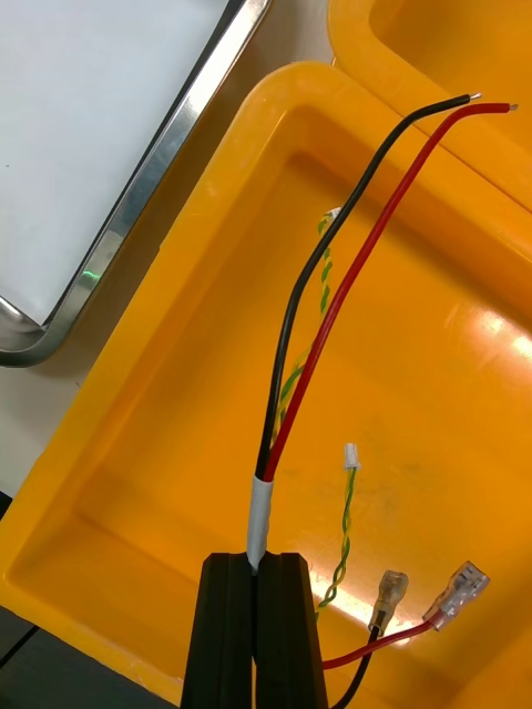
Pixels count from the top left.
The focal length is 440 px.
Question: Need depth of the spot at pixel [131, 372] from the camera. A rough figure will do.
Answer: 0.20 m

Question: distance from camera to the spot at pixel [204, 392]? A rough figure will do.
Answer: 0.27 m

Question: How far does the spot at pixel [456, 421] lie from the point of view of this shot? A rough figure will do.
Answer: 0.26 m

